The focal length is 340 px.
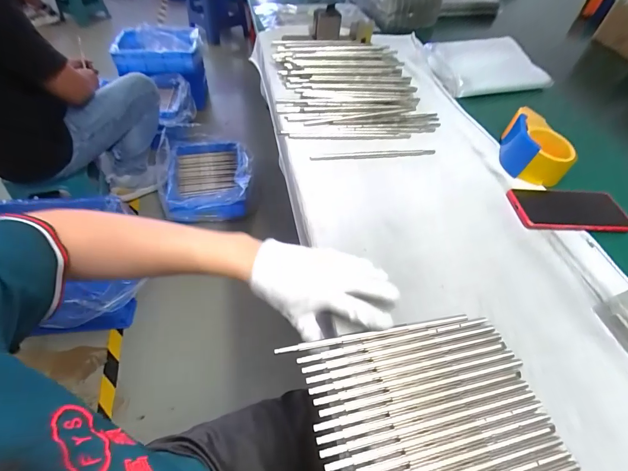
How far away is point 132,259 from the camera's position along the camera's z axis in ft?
1.128

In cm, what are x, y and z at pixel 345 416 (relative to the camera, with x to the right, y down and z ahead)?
(2.9, 16.3, 31.0)

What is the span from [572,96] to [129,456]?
1.300 m

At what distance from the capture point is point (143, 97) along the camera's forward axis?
3.685ft

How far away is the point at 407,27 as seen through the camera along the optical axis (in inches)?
34.71

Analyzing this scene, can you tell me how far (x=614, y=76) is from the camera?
87.1cm

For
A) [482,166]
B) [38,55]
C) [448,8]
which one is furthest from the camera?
[448,8]

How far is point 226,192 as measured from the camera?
1.380 meters

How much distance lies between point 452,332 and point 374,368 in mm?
99

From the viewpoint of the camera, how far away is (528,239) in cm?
47.3

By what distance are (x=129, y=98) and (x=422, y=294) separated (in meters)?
1.128

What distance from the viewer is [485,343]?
14.37 inches

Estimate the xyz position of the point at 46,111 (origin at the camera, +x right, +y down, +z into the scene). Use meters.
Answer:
(-0.753, -0.350, 0.966)

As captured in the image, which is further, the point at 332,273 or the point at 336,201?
the point at 336,201

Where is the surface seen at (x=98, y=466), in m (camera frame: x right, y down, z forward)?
(-0.123, 0.132, 0.196)

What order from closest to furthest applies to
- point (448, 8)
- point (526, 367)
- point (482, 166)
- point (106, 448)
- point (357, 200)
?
point (106, 448) → point (526, 367) → point (357, 200) → point (482, 166) → point (448, 8)

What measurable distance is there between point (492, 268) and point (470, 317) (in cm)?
8.8

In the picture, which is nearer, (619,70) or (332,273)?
(332,273)

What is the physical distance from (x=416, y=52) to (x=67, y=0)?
7.061 ft

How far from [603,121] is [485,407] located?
37.53 inches

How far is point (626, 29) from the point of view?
815mm

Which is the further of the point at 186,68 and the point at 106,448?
the point at 186,68

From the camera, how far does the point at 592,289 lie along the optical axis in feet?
1.383
